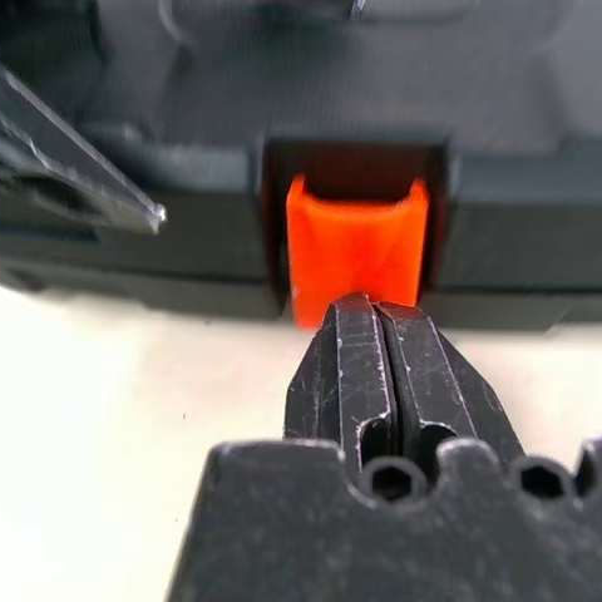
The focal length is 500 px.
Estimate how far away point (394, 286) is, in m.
0.099
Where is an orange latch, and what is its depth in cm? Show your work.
Location: (349, 245)
Endpoints: (289, 251), (422, 257)
Span in pixels = √((422 − 289)² + (257 − 251)²) = 133 px
Physical span ≈ 2.7 cm
Depth = focal length × physical span ÷ span in pixels = 500 × 2.7 ÷ 133 = 10.2 cm
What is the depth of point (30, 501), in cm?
11.5
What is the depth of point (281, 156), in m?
0.095
